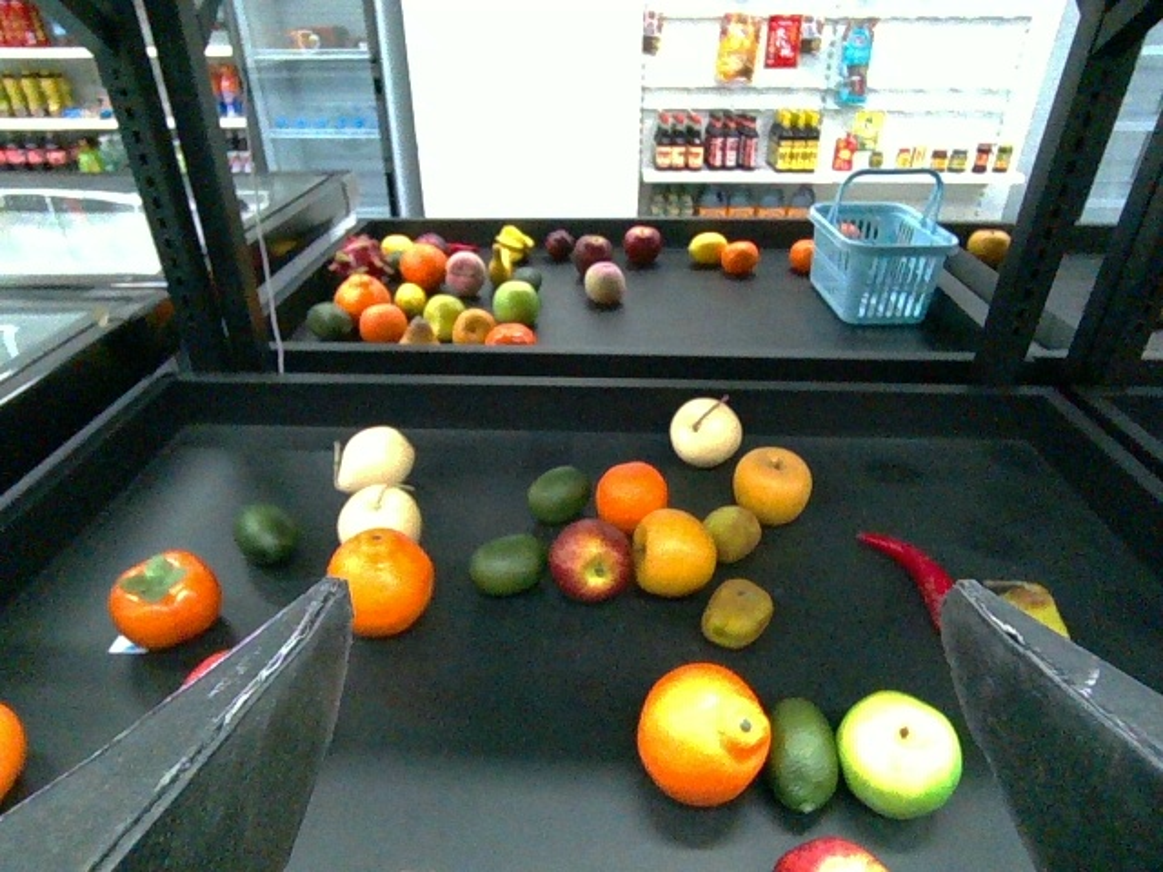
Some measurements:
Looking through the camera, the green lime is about 706 millimeters away.
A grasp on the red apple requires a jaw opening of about 80 millimeters.
